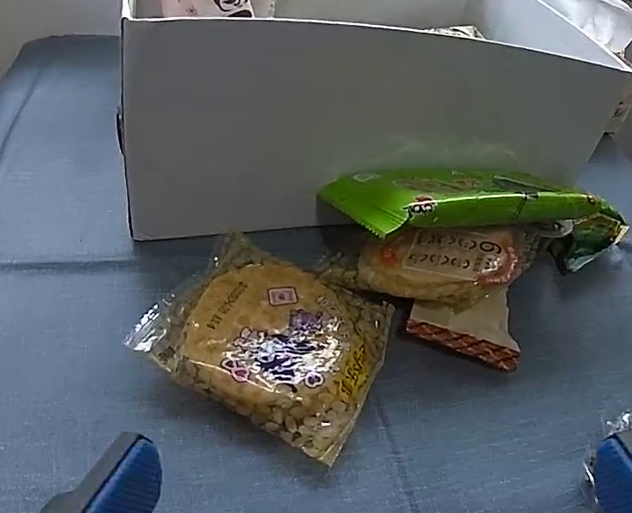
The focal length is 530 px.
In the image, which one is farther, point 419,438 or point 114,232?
point 114,232

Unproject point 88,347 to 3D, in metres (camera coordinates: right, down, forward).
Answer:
(-0.102, 0.039, 0.217)

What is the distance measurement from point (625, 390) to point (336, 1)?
353mm

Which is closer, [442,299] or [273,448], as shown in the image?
[273,448]

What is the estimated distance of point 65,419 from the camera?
0.628ft

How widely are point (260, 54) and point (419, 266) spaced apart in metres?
0.12

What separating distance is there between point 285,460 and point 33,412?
10.8cm

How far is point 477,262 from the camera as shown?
0.23 meters

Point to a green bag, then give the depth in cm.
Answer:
[468, 197], 21.9 cm

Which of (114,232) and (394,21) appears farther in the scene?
(394,21)

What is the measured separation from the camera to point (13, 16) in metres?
0.41

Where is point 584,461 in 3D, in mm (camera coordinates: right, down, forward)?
(125, 97, 211)

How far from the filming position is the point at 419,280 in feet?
0.76

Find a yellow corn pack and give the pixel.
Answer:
[271,352]

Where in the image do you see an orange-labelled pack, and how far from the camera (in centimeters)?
(442, 266), 23.1 centimeters

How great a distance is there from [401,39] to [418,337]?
0.463ft

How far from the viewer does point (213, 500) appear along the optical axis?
0.592 feet

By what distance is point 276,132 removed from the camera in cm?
24.1

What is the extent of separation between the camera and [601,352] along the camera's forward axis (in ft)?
0.86

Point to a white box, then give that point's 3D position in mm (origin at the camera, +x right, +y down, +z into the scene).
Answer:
(357,120), at (19, -66, 248)

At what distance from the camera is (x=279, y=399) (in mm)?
197
